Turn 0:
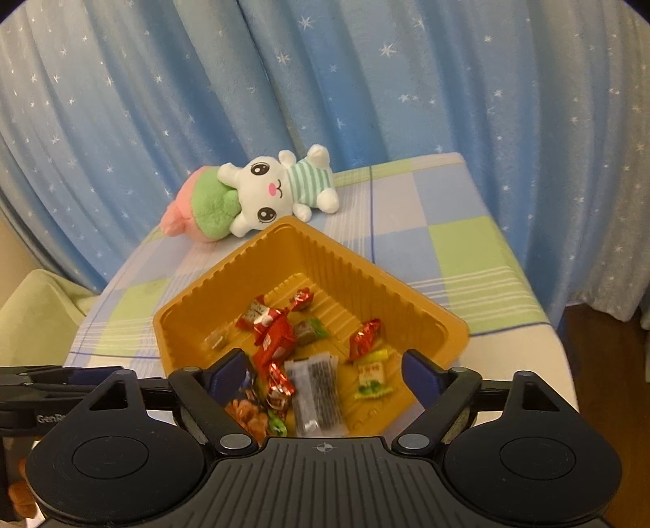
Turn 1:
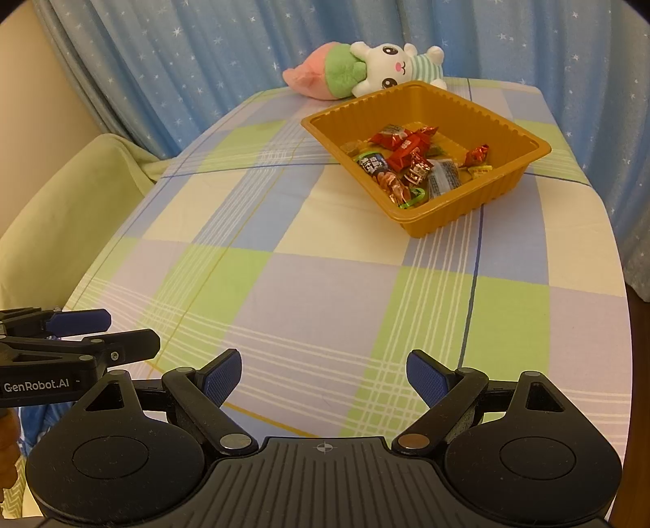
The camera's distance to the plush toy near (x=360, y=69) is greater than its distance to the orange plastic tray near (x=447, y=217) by 208mm.
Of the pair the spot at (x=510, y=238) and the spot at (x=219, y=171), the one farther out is the spot at (x=219, y=171).
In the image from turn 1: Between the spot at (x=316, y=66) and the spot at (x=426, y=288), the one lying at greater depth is the spot at (x=316, y=66).
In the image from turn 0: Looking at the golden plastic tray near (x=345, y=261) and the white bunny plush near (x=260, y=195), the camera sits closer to the golden plastic tray.
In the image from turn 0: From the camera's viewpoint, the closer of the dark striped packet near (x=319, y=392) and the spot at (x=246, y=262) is the dark striped packet near (x=319, y=392).
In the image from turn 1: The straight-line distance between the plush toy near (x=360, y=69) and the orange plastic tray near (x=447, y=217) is 415mm.
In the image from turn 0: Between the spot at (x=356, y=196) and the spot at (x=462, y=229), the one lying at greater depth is the spot at (x=356, y=196).
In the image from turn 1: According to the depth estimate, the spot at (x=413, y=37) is 543mm from the camera.
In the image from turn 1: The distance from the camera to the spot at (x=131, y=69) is 841mm.
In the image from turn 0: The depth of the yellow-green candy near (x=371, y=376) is 244mm.
